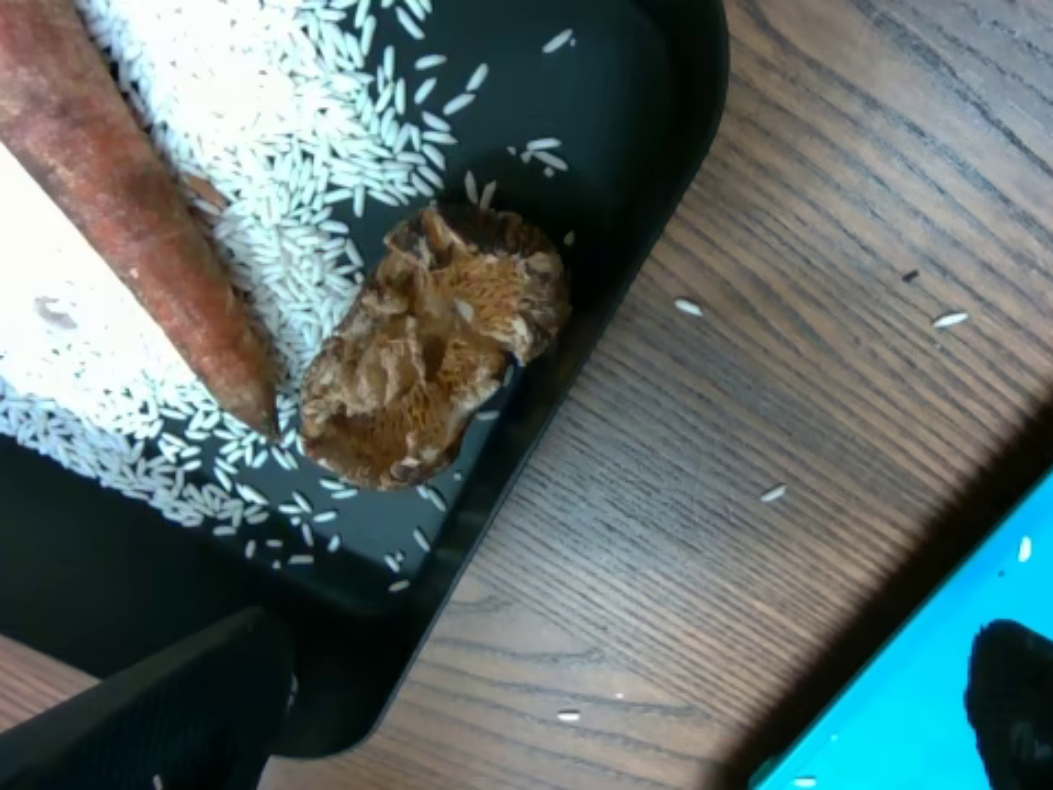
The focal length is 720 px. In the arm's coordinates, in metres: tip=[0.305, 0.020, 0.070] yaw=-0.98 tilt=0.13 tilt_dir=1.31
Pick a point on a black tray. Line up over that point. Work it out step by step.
Black tray: at (62, 562)
Spot straight below the gripper: (657, 424)
Error right in the picture ~ -0.144 m
Error up in the picture ~ -0.035 m
Picture right, in the arm's axes = (cos(yaw), sin(yaw)) = (cos(-0.98), sin(-0.98)) = (0.557, -0.830)
Picture up, in the arm's axes = (-sin(yaw), cos(yaw)) = (0.830, 0.557)
Move = error right * picture right + error up * picture up = -0.144 * (0.557, -0.830) + (-0.035) * (0.830, 0.557) = (-0.109, 0.100) m
Target = tip + move = (0.305, 0.020) + (-0.109, 0.100) = (0.196, 0.120) m
Length of the move = sqrt((-0.109)**2 + 0.100**2) = 0.148 m
Lined up before moving (within 0.02 m)? 0.148 >= 0.02, so no
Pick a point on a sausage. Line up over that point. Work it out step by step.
Sausage: at (12, 53)
Spot straight below the gripper: (657, 424)
Error right in the picture ~ -0.115 m
Error up in the picture ~ 0.077 m
Picture right, in the arm's axes = (cos(yaw), sin(yaw)) = (cos(-0.98), sin(-0.98)) = (0.557, -0.830)
Picture up, in the arm's axes = (-sin(yaw), cos(yaw)) = (0.830, 0.557)
Move = error right * picture right + error up * picture up = -0.115 * (0.557, -0.830) + 0.077 * (0.830, 0.557) = (0.000, 0.138) m
Target = tip + move = (0.305, 0.020) + (0.000, 0.138) = (0.305, 0.158) m
Length of the move = sqrt(0.000**2 + 0.138**2) = 0.138 m
Lined up before moving (within 0.02 m)? 0.138 >= 0.02, so no
